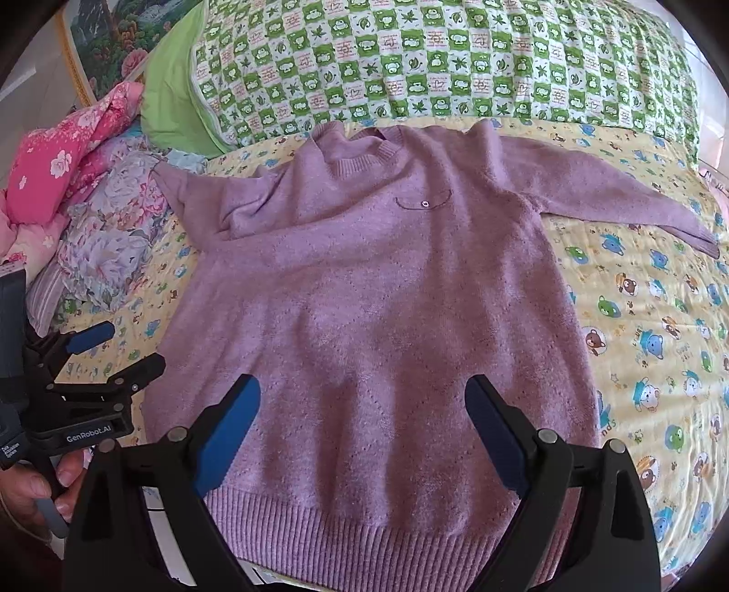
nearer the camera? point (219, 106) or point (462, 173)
point (462, 173)
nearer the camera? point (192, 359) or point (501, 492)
point (501, 492)
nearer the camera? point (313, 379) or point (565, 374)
point (565, 374)
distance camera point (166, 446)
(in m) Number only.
0.060
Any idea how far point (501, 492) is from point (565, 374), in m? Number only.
0.097
